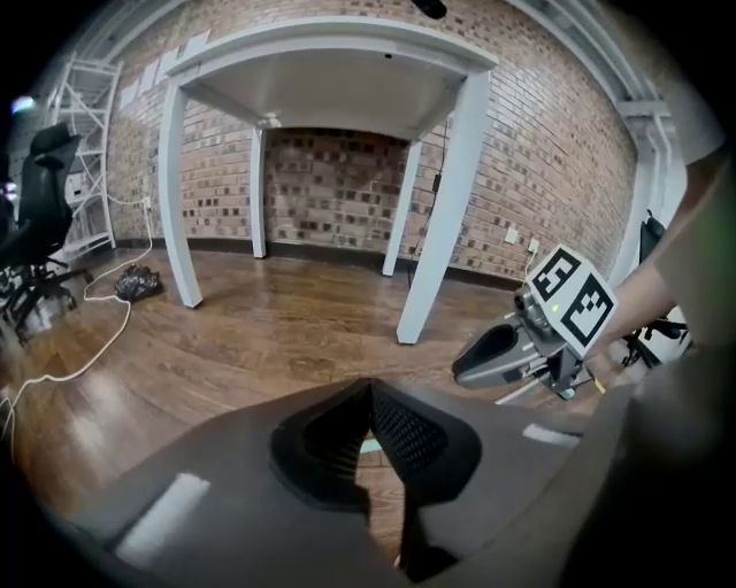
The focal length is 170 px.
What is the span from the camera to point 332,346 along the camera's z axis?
1.461 feet

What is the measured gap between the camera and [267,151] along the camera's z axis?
25.72 inches

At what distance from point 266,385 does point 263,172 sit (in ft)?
3.11

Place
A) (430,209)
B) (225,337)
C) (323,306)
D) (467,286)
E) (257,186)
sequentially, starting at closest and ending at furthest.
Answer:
(225,337)
(323,306)
(257,186)
(430,209)
(467,286)

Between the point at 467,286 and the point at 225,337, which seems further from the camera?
the point at 467,286

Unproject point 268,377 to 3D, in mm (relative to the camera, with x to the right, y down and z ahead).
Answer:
(-215, 184, 327)

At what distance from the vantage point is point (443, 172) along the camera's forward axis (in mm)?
298

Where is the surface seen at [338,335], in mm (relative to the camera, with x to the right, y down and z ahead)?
(-81, 123, 483)

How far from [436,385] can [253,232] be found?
1.03 metres

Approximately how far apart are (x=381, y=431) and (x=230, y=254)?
1197 millimetres

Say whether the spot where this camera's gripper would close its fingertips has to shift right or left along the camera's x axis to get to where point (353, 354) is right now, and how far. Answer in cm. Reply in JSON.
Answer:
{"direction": "left", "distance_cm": 4.2}

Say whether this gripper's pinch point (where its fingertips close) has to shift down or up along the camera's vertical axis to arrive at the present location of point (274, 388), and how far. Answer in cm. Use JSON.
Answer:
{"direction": "down", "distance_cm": 14.5}

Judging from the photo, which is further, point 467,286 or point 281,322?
point 467,286

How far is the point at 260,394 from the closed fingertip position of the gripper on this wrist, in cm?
32.3

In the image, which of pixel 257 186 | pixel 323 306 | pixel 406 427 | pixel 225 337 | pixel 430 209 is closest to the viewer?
pixel 406 427

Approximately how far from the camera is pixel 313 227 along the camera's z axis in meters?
0.87

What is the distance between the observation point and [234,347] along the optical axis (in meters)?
0.37

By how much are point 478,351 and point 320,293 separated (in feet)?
1.89

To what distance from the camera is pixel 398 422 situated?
0.07 metres

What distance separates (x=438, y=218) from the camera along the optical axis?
331 mm

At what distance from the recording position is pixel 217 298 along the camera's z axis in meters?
0.52

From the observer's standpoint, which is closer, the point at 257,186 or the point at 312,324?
the point at 312,324

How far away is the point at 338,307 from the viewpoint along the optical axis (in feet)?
1.99

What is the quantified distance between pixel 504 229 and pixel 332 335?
3.851ft

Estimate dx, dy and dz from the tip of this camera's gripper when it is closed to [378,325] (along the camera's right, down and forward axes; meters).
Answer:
(0.031, 0.052, 0.443)

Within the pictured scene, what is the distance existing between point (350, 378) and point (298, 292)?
0.41 metres

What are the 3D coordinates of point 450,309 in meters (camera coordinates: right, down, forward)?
(0.368, 0.073, 0.720)
